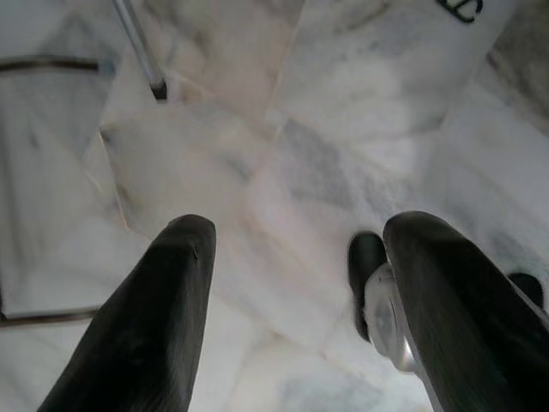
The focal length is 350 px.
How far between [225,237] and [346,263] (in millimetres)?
225

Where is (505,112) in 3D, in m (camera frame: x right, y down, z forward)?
(0.389, -0.160, 0.598)

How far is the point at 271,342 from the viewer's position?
0.64 meters

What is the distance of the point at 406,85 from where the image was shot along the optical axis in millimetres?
615

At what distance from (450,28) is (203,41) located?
17.40 inches

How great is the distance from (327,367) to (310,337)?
0.200 feet

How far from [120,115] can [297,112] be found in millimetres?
339

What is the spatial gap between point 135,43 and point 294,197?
0.37 metres

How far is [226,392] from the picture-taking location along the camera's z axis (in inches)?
25.52

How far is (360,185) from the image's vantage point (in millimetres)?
622

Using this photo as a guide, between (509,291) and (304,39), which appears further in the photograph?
(304,39)

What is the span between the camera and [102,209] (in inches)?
26.61

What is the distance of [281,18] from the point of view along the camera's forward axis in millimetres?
638

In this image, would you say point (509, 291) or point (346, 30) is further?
point (346, 30)

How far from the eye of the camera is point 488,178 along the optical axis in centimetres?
59.9

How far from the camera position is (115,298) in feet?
0.21

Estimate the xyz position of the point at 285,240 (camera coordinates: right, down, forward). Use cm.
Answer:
(1.2, 6.4, 63.6)

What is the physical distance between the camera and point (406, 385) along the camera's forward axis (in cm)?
61.4

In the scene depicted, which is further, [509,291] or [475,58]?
[475,58]

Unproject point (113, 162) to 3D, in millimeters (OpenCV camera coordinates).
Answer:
(-318, -82, 671)

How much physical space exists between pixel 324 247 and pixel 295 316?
0.14m
